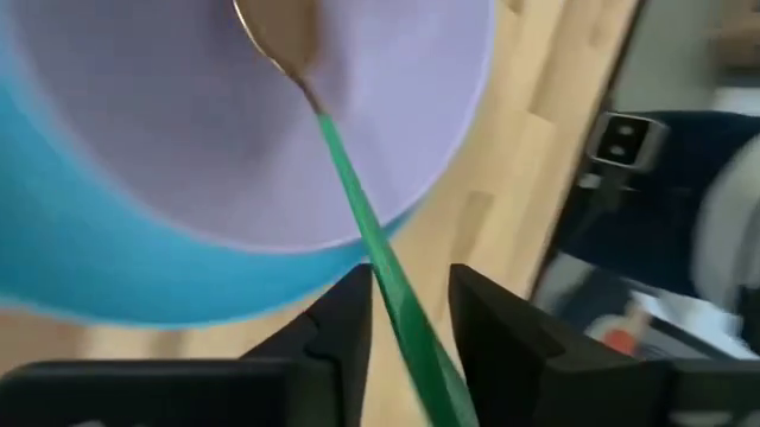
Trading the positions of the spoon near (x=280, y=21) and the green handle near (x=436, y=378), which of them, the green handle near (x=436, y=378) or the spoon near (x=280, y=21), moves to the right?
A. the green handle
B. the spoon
B
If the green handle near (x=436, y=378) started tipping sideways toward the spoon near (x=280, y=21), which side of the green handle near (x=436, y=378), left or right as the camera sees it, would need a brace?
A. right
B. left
B
